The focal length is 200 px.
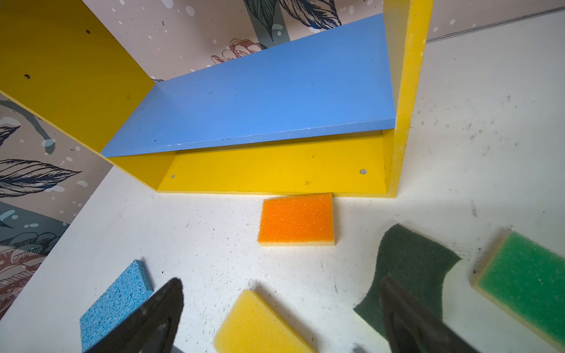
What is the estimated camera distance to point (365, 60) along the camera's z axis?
0.239 m

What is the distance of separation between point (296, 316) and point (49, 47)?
0.534m

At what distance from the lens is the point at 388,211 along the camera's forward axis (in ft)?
0.913

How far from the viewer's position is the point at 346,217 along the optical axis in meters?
0.294

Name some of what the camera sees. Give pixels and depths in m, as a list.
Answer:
- orange-topped rectangular sponge [296,219]: 0.299 m

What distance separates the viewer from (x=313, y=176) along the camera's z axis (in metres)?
0.339

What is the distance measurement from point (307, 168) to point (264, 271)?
170 mm

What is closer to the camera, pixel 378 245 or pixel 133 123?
pixel 378 245

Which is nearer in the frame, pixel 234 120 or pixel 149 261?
pixel 234 120

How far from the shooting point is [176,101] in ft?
1.231

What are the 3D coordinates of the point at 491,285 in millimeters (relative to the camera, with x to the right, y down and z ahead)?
(204, 100, 191)

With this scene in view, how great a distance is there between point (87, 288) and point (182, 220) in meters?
0.228

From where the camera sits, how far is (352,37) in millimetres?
276

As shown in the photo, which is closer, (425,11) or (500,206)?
(425,11)

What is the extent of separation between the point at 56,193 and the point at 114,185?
16.9 centimetres

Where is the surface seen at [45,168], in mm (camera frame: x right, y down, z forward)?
(-670, -17, 563)

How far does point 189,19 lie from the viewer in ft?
1.773

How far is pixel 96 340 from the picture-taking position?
0.313 metres
